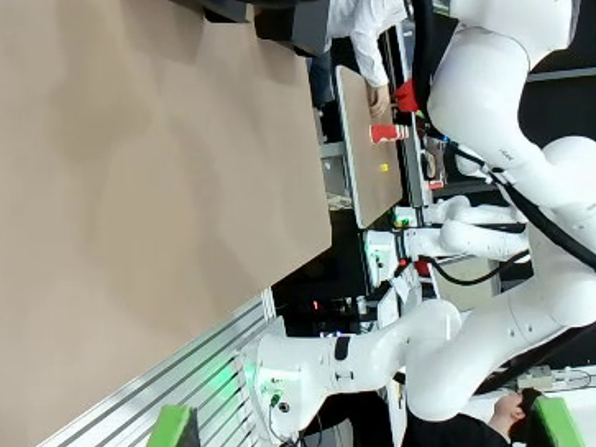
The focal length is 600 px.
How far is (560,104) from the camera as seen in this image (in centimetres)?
397.5

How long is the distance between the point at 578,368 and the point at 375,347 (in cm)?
363.1

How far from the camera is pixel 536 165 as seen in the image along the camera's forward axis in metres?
0.608

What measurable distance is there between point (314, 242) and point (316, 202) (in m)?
0.086

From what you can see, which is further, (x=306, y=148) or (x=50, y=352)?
(x=306, y=148)

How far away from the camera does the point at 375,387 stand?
106.5cm

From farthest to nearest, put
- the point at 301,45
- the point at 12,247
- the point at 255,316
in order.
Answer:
the point at 255,316, the point at 301,45, the point at 12,247

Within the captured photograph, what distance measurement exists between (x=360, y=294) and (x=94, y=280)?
1.592 m

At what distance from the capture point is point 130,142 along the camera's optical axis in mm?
589

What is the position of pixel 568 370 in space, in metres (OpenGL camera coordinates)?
(2.008, -1.096, -4.027)

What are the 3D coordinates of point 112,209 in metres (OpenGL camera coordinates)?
(-0.175, 0.014, -0.545)

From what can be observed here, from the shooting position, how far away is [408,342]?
1.045 meters

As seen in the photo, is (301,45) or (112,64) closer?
(112,64)

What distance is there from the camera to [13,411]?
38.4 cm

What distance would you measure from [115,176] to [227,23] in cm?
39.7

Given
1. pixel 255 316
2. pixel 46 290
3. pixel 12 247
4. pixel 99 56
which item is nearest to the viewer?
pixel 12 247

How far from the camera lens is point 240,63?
895 millimetres

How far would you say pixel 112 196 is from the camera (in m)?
0.547

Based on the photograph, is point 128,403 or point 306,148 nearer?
point 128,403

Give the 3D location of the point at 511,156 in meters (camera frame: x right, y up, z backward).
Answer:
(0.220, 0.071, -0.587)

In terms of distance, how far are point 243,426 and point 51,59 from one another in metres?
0.769

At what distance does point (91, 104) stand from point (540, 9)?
443 mm

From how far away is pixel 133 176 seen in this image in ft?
1.927
